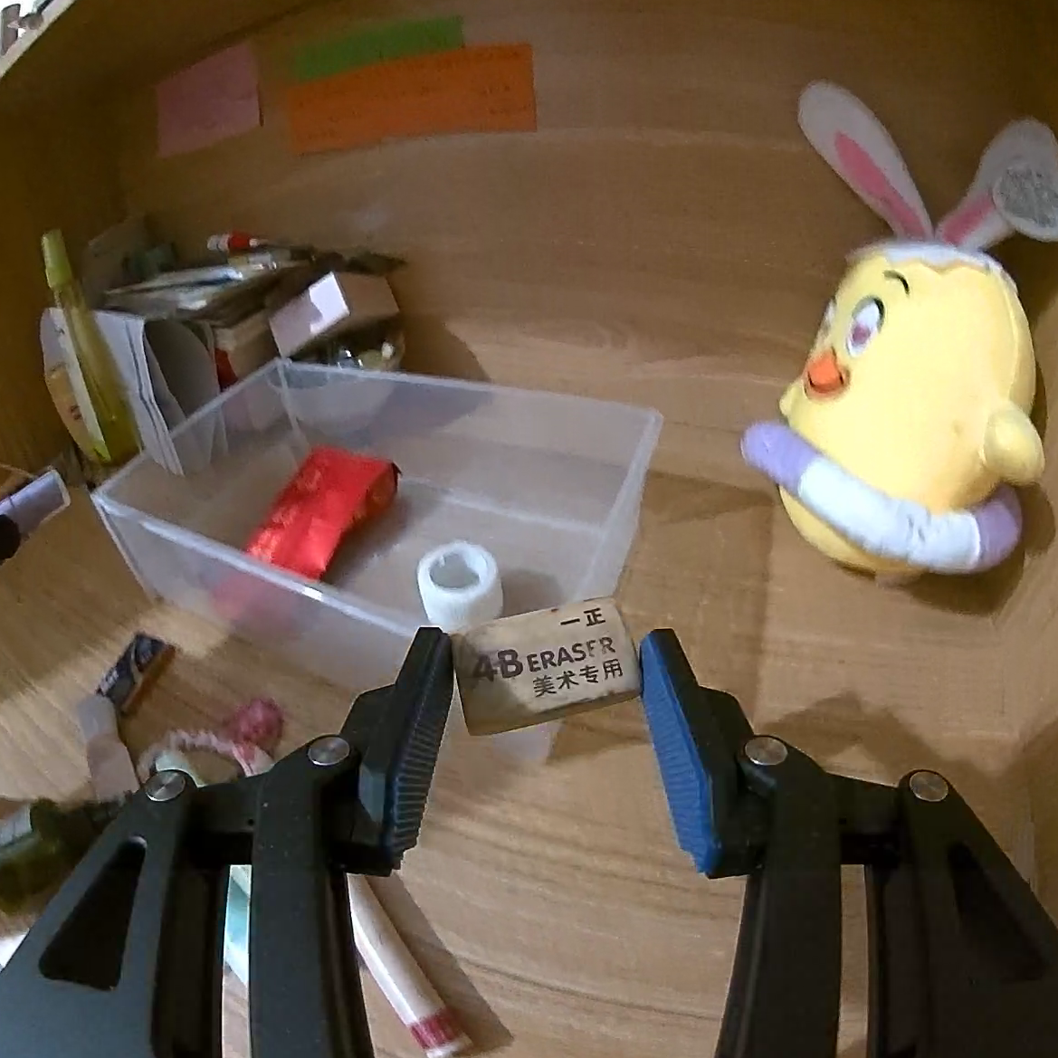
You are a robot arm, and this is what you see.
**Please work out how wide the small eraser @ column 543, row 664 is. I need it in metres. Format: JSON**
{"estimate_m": 0.024}

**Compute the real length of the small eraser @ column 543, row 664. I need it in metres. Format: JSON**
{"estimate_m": 0.039}

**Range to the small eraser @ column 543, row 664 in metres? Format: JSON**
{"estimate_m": 0.117}

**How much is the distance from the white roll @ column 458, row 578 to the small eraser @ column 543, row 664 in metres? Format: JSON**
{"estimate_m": 0.146}

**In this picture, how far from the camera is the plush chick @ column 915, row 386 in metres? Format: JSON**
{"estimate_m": 0.197}

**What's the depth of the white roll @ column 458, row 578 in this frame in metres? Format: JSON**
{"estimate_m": 0.258}

